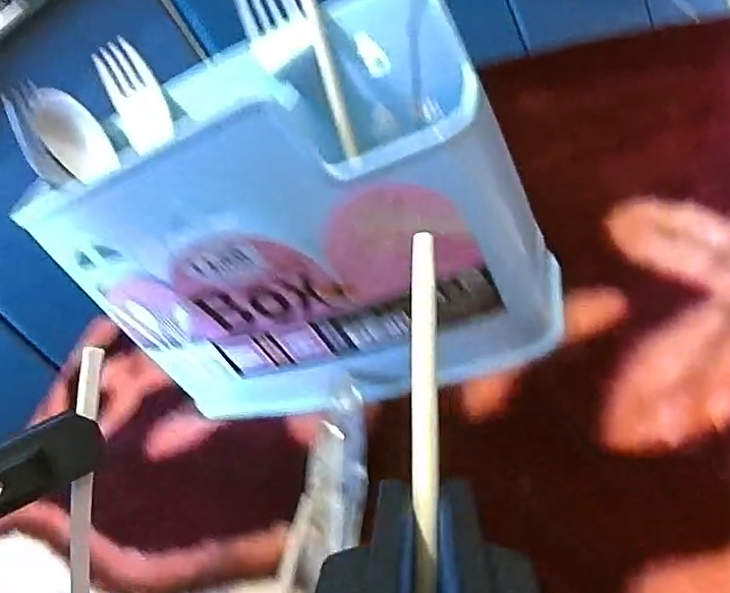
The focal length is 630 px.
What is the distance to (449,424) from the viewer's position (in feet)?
0.750

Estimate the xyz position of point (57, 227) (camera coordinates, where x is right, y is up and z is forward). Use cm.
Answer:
(-12.6, 3.0, 23.2)

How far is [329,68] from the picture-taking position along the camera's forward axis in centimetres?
22.0

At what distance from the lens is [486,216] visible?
20.3cm

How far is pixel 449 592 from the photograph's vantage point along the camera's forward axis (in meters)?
0.085

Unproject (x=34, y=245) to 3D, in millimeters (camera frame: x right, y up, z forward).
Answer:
(-380, 63, 644)

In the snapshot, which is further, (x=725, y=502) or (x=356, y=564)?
(x=725, y=502)

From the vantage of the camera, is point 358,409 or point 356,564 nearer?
point 356,564

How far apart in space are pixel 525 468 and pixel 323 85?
0.159 meters

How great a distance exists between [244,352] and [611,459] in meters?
0.154

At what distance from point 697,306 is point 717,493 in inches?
3.07

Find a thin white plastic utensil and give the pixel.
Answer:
(83,531)

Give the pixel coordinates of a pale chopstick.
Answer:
(425, 368)

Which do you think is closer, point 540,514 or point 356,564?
point 356,564

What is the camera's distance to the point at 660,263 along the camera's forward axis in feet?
0.768

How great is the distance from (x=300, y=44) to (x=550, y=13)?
0.907 m

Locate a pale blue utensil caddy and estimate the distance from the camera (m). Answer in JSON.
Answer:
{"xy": [316, 246], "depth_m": 0.212}

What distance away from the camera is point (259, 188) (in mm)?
199

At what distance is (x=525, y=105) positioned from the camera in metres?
0.372

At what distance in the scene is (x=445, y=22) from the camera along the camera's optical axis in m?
0.188
